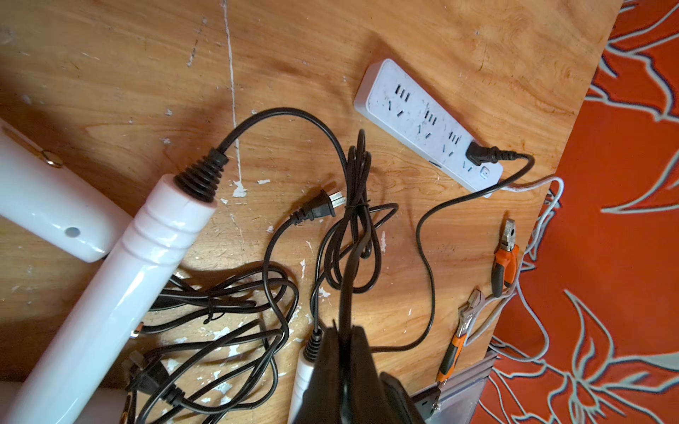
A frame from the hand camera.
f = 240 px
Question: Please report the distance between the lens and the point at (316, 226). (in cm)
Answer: About 24.2cm

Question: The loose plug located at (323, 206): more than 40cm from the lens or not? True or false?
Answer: False

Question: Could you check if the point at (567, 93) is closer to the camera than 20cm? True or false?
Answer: False

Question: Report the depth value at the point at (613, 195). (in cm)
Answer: About 43.4cm

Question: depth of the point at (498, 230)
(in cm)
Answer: About 41.3cm

